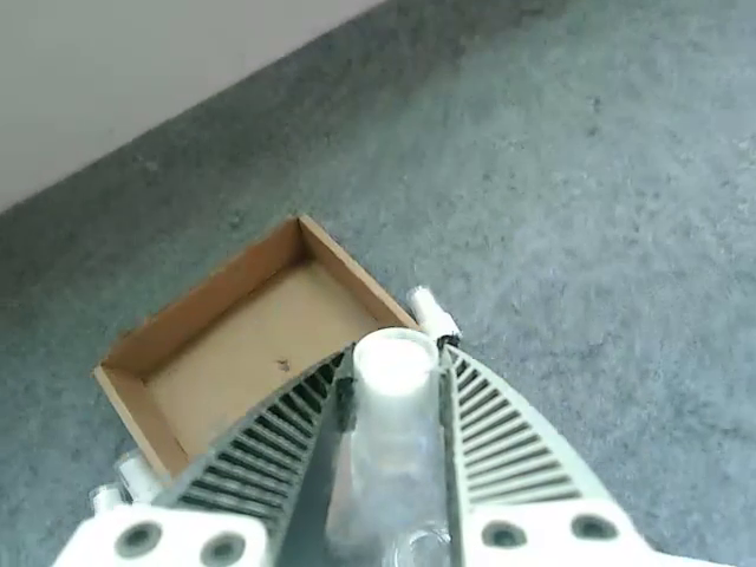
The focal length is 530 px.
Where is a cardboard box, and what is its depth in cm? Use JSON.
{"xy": [292, 300], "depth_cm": 35.4}
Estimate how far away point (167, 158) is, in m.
0.416
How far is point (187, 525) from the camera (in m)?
0.075
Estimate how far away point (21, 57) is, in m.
0.333
